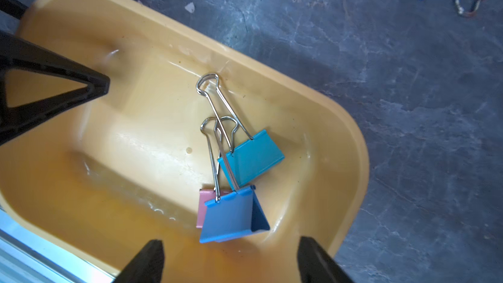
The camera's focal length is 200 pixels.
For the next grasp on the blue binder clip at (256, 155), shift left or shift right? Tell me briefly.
Right, that's it.
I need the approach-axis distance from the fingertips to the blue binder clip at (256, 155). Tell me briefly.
Close to 3.7 inches.
